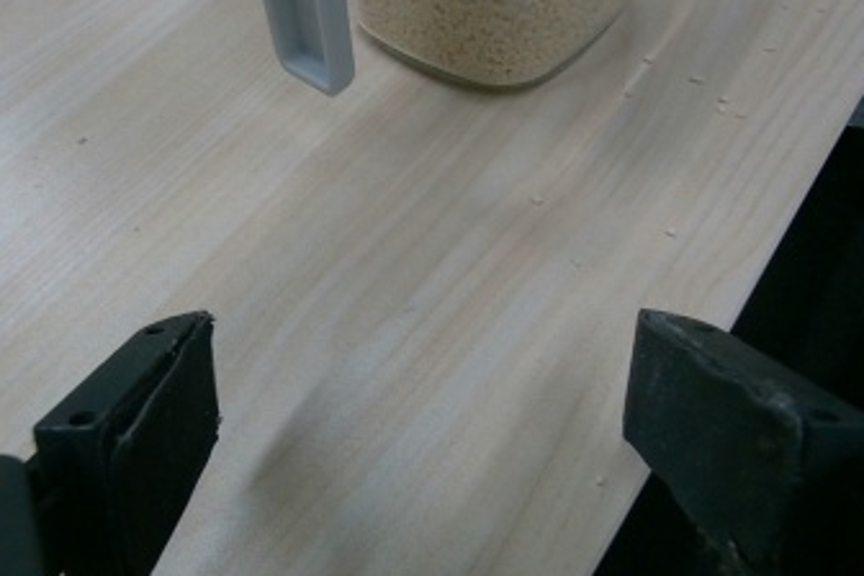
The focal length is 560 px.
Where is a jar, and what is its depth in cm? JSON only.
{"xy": [489, 37], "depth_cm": 14.3}
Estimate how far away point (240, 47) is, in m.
0.18
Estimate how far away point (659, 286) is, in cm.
12.4
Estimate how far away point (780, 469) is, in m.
0.06
